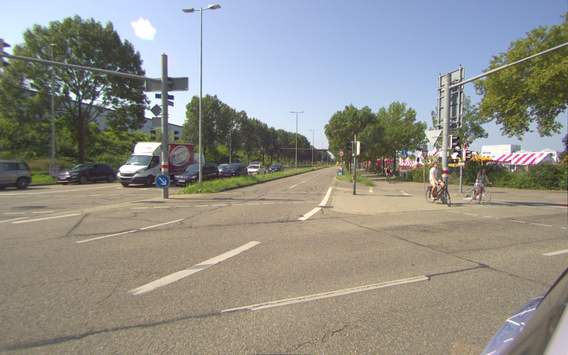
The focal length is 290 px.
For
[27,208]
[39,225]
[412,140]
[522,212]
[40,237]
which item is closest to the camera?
[40,237]

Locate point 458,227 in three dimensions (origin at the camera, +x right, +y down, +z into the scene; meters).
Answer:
(4.72, 1.36, 7.78)

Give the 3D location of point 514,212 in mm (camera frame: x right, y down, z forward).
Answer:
(8494, 1338, 10645)

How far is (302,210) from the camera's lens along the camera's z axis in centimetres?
1035

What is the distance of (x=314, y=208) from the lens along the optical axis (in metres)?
11.0

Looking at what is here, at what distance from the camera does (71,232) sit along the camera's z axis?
6.53 metres

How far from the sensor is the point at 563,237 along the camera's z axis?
6875 mm

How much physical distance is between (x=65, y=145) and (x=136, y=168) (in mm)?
18939

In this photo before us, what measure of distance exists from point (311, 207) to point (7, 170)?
17332 millimetres

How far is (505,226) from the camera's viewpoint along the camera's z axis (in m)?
8.02

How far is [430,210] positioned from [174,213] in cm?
893

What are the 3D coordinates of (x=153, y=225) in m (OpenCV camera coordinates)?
(-3.23, 1.26, 7.51)

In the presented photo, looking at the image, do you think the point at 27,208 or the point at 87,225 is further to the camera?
the point at 27,208

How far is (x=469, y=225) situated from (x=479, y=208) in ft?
15.6

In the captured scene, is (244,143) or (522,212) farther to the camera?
(244,143)

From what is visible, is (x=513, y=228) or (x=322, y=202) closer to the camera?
(x=513, y=228)

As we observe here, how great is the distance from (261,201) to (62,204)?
297 inches

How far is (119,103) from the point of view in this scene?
2733 cm

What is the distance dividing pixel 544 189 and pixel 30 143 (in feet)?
148

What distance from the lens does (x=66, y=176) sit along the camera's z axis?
67.4 feet

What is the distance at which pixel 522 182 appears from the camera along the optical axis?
24.0 m

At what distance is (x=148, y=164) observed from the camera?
63.5 ft

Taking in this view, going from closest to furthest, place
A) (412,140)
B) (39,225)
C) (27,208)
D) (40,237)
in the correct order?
(40,237), (39,225), (27,208), (412,140)
